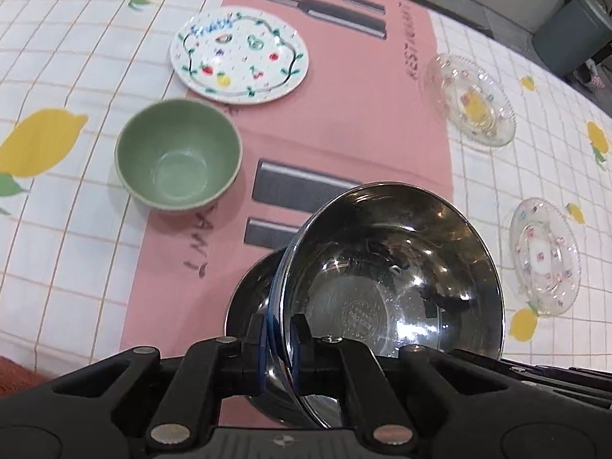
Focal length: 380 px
Prompt: Estimate the green bowl near (178, 154)'s real width, not how big it looks in the image. Report lengths in centimeters. Just the number.
Response: 9.9

Prompt: I want to know how far the fruit-pattern plate near (541, 239) is from the camera. Report lengths in centimeters. Just the number.
Response: 40.6

Prompt: Give me the direct distance from the white fruit-print plate near (240, 56) to the steel bowl near (389, 269). Report lengths in centimeters. Just the number.
Response: 29.3

